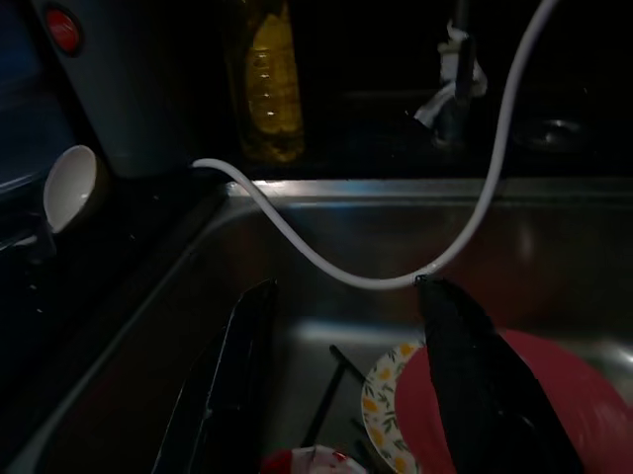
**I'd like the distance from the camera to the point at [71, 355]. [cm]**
26.6 centimetres.

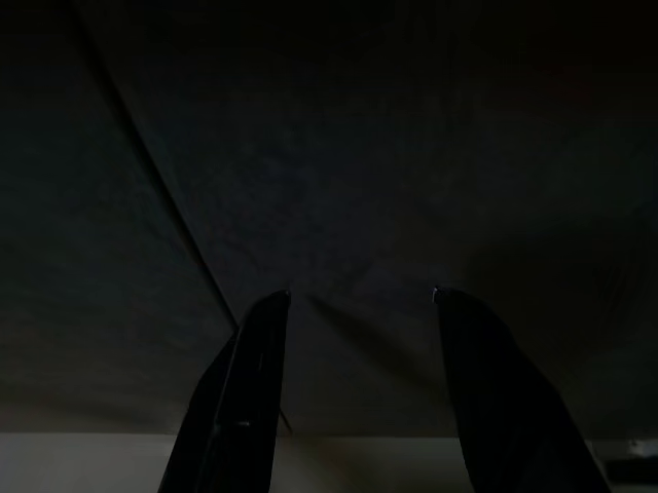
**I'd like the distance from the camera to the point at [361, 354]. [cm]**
17.5 centimetres.

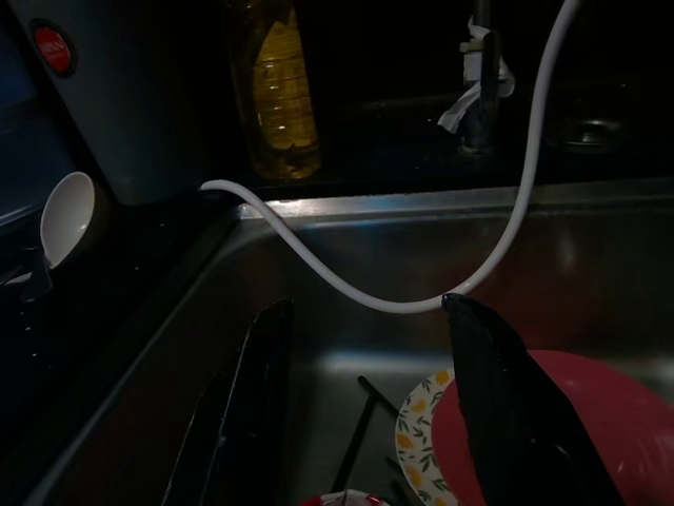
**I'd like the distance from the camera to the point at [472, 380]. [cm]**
9.0 centimetres.

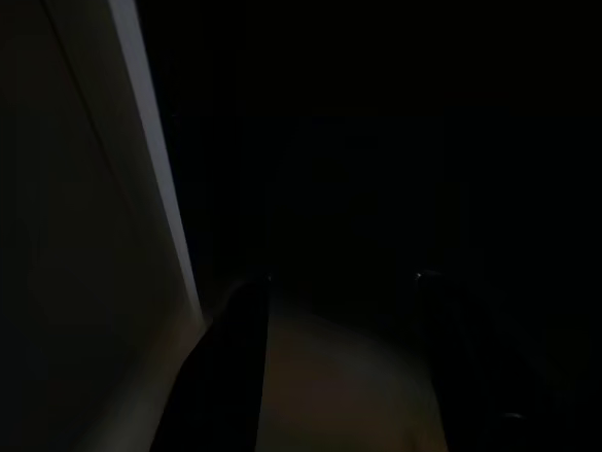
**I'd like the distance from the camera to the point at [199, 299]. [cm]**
96.2 centimetres.

